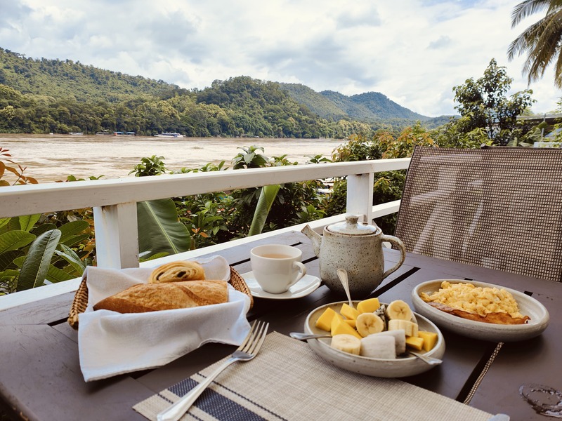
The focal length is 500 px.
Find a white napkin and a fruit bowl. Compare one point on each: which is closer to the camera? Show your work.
White napkin: at (152, 328), depth ≈ 69.0 cm
Fruit bowl: at (371, 363), depth ≈ 60.9 cm
Compare the depths: 60.9 < 69.0
Closer to the camera: fruit bowl
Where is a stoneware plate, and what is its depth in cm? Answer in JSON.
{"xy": [480, 325], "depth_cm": 70.6}
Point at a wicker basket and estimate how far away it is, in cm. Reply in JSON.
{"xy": [83, 297], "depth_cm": 78.5}
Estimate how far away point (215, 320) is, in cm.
71.1
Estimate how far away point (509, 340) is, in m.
0.71
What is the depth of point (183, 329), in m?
0.70
